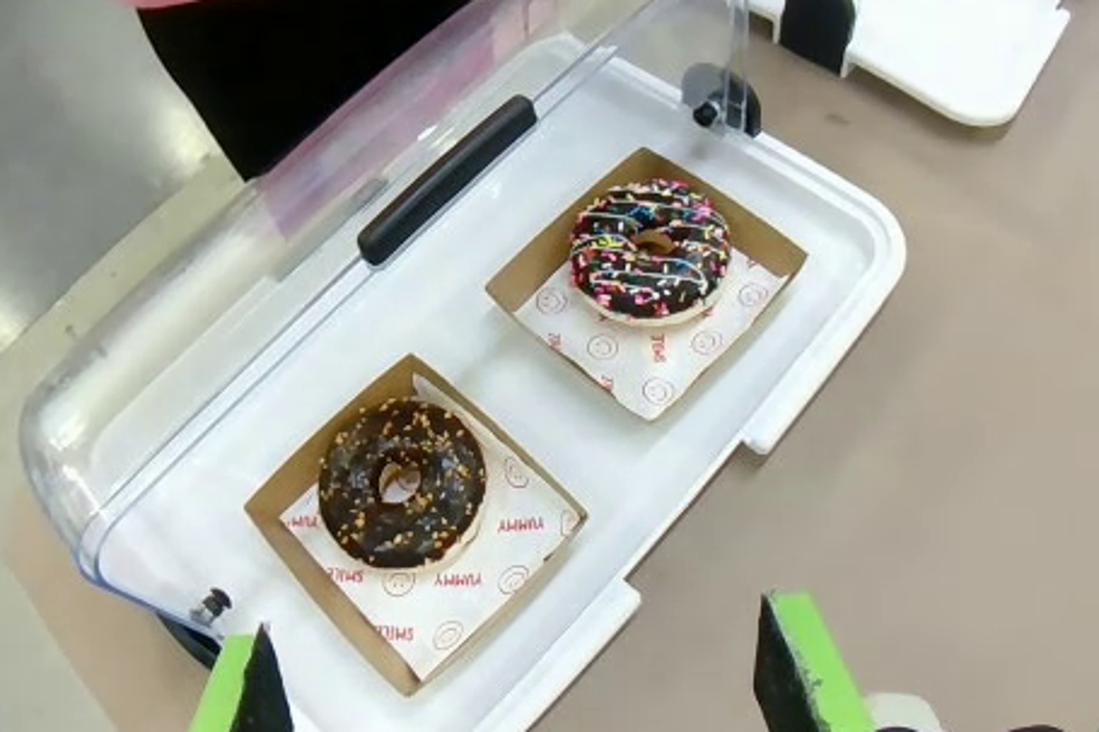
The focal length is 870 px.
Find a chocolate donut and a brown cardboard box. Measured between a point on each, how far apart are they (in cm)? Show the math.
Chocolate donut: pixel (402, 438), depth: about 46.7 cm
Brown cardboard box: pixel (293, 479), depth: about 47.5 cm
Difference in the image plane: about 6.7 cm
Depth difference = 47.5 - 46.7 = 0.8 cm
Total distance = sqrt(difference in the image plane^2 + depth difference^2) = sqrt(6.7^2 + 0.8^2) = 6.7 cm
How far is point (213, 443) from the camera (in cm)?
50.7
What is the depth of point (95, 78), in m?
2.122
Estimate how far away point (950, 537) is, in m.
0.430
